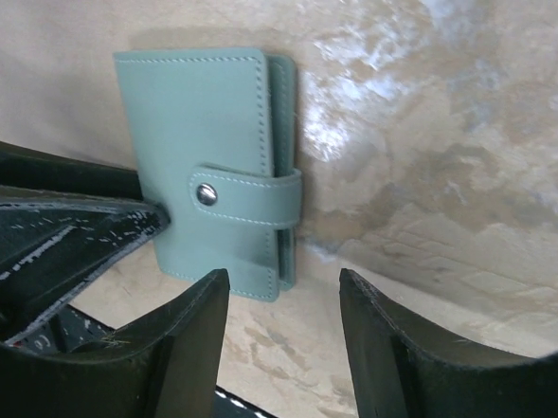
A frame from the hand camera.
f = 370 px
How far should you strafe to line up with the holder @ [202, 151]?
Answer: Left: 3.2 cm.
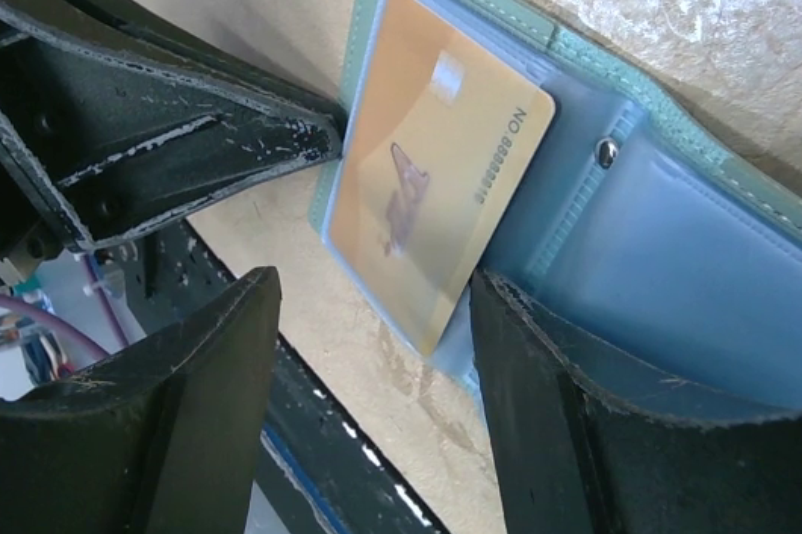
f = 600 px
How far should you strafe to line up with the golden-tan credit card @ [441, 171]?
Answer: Right: 1.7 cm.
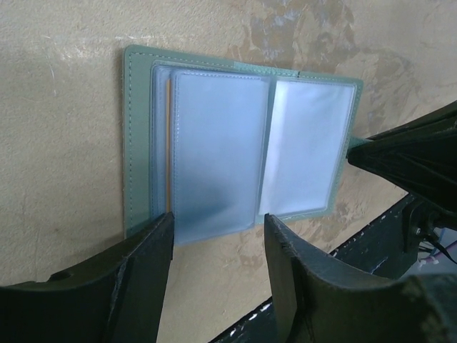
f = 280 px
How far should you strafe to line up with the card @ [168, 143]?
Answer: Left: 2.4 cm.
